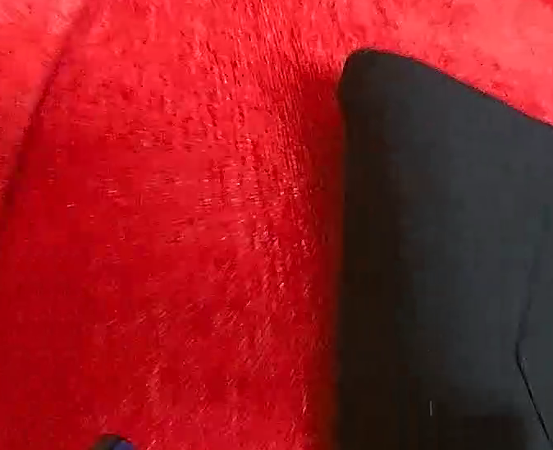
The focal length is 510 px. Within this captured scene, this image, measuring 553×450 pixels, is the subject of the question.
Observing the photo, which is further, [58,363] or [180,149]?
[180,149]

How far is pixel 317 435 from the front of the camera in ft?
0.528

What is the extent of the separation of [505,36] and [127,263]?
0.267 m

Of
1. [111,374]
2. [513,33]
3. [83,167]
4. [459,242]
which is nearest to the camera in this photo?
[459,242]

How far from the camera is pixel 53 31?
8.51 inches

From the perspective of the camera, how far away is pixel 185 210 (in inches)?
7.19

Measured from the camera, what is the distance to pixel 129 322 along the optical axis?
0.165m

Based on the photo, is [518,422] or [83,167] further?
[83,167]

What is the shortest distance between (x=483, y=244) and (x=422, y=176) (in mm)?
27

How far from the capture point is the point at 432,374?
12.1 cm

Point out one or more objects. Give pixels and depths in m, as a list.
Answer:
- folded pants [549,324]: 0.129 m

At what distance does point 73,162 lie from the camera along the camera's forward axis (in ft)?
0.611

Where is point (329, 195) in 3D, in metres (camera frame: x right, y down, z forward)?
(0.020, -0.011, 0.192)

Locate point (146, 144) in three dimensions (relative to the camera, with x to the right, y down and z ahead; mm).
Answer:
(-51, -32, 192)

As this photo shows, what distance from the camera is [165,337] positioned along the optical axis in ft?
0.540

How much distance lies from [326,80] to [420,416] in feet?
0.493

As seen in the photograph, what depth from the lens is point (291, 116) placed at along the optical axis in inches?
8.06

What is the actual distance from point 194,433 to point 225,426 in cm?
1.0
